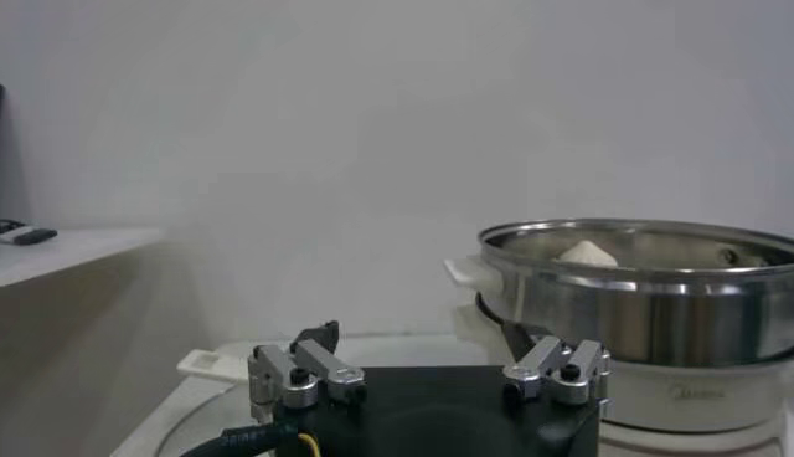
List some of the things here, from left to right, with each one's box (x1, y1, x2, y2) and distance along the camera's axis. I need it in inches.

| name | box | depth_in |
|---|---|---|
| white shelf | [0, 228, 163, 287] | 20.2 |
| silver steamer pot | [445, 219, 794, 432] | 11.3 |

